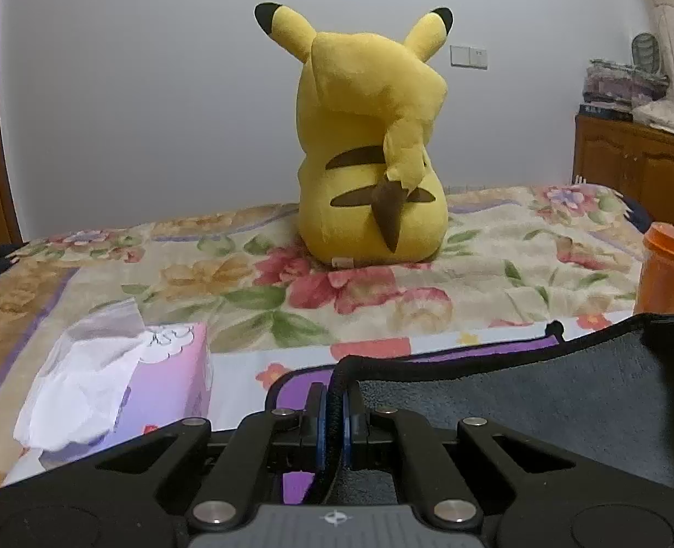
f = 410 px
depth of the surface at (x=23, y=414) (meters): 0.18
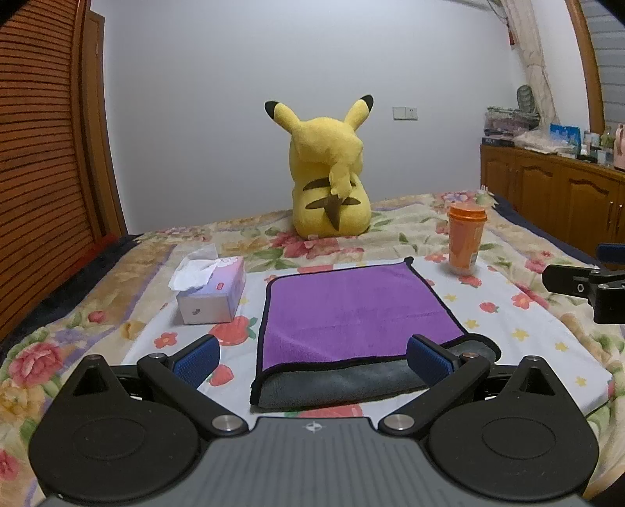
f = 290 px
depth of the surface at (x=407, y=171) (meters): 1.79
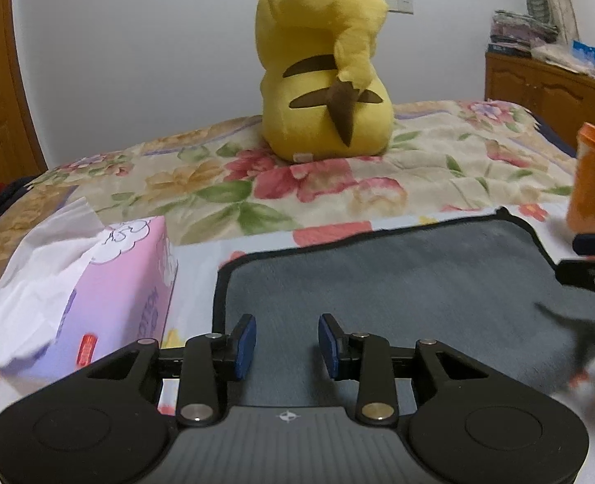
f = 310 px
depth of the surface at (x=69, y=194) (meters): 0.45
